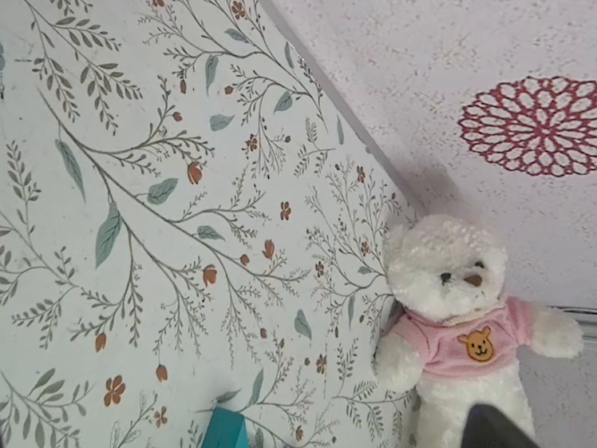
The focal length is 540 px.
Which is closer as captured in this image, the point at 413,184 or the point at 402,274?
the point at 402,274

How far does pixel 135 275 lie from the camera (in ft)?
1.20

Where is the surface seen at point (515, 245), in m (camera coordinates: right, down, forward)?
(0.310, 0.022, 0.833)

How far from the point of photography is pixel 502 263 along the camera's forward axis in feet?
2.08

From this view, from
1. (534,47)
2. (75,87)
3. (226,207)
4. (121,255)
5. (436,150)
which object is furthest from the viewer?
(436,150)

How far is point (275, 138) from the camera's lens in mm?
490

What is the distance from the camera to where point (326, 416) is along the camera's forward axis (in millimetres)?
540

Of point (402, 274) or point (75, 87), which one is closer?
point (75, 87)

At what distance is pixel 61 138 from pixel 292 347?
275 mm

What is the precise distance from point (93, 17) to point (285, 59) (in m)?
0.21

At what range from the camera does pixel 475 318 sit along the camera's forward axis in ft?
2.05

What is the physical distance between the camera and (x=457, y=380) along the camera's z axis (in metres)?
0.63

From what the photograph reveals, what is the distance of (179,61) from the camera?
0.40 metres

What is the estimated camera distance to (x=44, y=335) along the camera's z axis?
1.031ft

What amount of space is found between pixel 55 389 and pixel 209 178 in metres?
0.17

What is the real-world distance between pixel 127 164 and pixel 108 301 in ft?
0.28

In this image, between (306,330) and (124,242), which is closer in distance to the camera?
(124,242)

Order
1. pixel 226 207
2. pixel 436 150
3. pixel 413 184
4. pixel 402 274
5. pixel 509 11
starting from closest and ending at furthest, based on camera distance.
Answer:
1. pixel 226 207
2. pixel 509 11
3. pixel 402 274
4. pixel 436 150
5. pixel 413 184

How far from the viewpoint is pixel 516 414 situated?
0.67 meters

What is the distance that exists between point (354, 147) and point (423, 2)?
6.77 inches

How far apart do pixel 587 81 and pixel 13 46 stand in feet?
1.64

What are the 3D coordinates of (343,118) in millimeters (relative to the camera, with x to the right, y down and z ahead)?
(46, -111, 587)

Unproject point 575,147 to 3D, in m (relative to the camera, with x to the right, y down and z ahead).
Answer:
(0.295, -0.082, 0.610)
